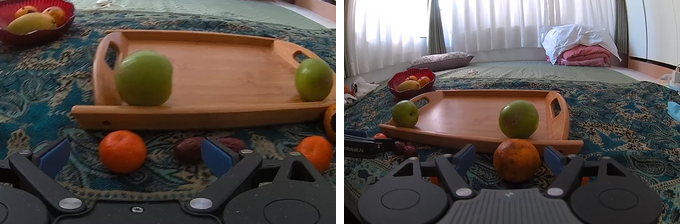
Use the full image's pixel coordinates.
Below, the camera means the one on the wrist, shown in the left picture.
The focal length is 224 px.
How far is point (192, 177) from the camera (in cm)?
15.7
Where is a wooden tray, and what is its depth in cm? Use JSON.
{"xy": [222, 73], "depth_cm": 30.0}
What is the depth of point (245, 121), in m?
0.200
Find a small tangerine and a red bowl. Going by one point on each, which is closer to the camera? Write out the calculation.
Small tangerine: pixel (122, 151), depth ≈ 15.6 cm
Red bowl: pixel (31, 33), depth ≈ 39.3 cm
Depths: 15.6 < 39.3
Closer: small tangerine
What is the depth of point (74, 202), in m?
0.060
